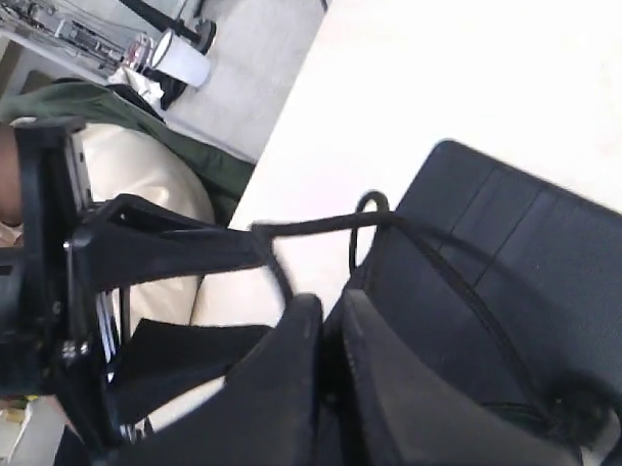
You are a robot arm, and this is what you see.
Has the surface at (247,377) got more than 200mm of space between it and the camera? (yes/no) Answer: no
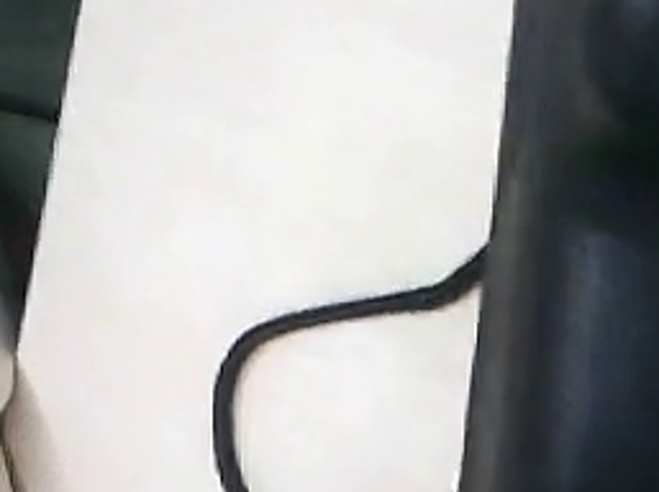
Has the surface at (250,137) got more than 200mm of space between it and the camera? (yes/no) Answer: yes
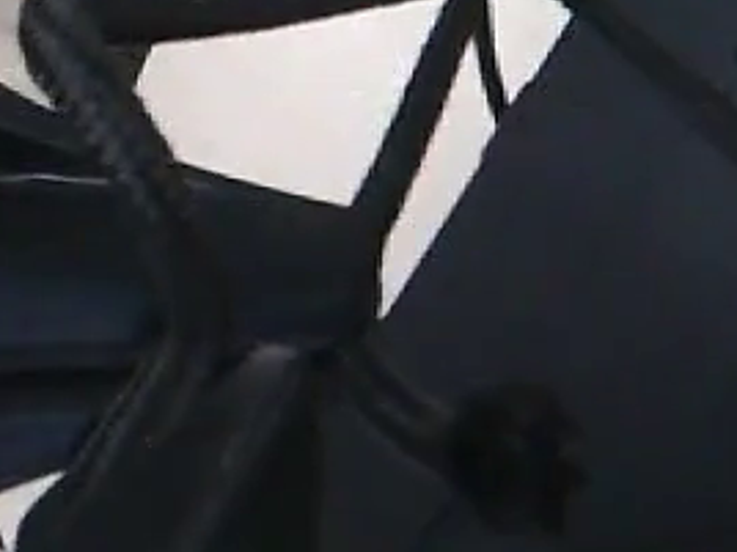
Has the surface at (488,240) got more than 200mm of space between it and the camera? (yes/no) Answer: yes
